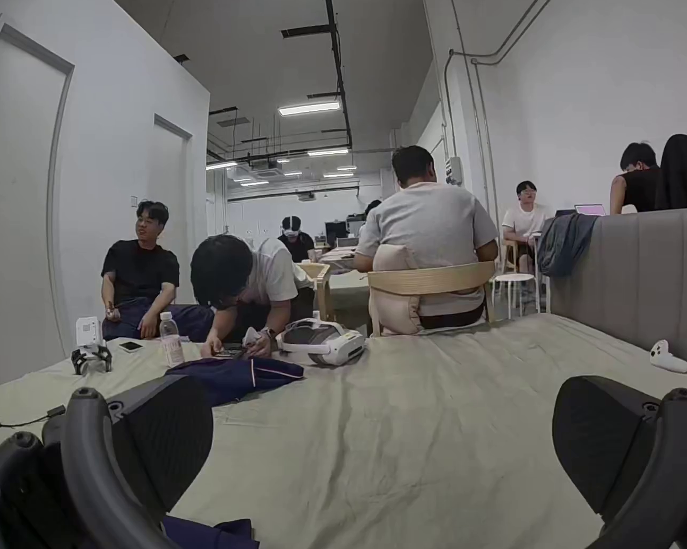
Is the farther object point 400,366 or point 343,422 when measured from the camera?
point 400,366

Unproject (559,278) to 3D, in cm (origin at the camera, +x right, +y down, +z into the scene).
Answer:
(81.4, 3.6, 95.3)

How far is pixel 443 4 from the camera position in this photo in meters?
3.179

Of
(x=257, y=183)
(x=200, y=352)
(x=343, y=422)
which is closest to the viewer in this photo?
(x=343, y=422)

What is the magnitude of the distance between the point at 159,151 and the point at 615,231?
151.42 inches

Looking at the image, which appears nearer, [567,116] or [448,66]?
[567,116]

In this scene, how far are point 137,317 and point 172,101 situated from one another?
2749mm

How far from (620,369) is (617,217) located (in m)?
0.448

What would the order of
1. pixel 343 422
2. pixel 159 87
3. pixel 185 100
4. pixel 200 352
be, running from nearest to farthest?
pixel 343 422 → pixel 200 352 → pixel 159 87 → pixel 185 100

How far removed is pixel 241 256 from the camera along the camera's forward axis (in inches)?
38.67

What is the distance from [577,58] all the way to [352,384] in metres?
3.152

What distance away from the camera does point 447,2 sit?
10.363ft

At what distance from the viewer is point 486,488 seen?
0.337 meters

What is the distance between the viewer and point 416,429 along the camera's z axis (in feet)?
1.713

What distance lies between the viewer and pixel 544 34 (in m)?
1.979

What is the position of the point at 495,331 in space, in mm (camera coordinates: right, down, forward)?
(539, 218, 986)

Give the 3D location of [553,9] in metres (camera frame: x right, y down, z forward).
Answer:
(2.027, -2.623, 1.662)

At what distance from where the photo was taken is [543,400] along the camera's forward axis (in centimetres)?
50.6

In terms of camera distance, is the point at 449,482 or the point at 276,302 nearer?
the point at 449,482

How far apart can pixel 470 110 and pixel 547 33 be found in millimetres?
1564

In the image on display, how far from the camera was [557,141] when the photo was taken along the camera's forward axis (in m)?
2.359

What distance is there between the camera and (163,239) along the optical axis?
304.7cm

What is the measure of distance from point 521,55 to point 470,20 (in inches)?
53.87
